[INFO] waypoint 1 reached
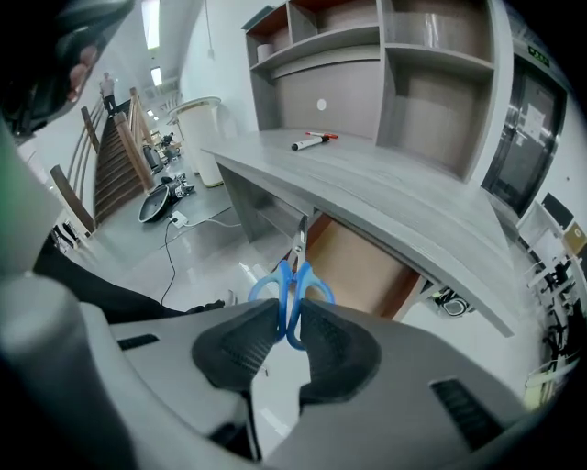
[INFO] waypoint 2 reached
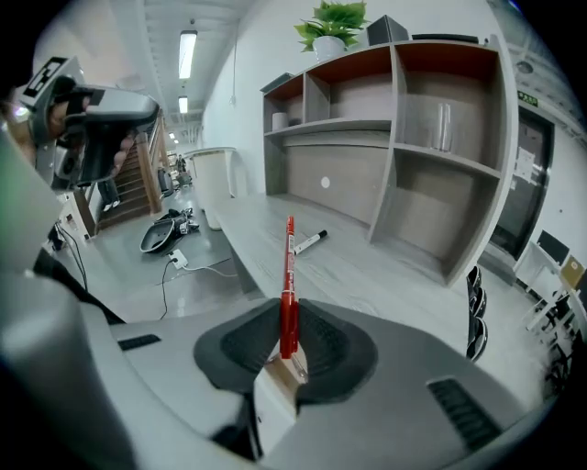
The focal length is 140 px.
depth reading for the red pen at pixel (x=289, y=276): 12.2 cm.
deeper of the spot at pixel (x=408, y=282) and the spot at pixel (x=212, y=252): The spot at pixel (x=212, y=252).
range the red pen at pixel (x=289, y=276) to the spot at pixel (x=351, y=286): 18.2 cm.
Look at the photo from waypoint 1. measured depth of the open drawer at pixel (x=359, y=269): 22.1 cm.
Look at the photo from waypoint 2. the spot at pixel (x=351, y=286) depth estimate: 24.5 cm.
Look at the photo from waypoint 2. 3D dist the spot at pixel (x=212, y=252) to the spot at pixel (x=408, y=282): 114.2 cm.
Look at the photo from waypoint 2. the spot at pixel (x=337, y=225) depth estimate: 47.3 cm.
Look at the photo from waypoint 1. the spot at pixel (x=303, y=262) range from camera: 14.2 cm.
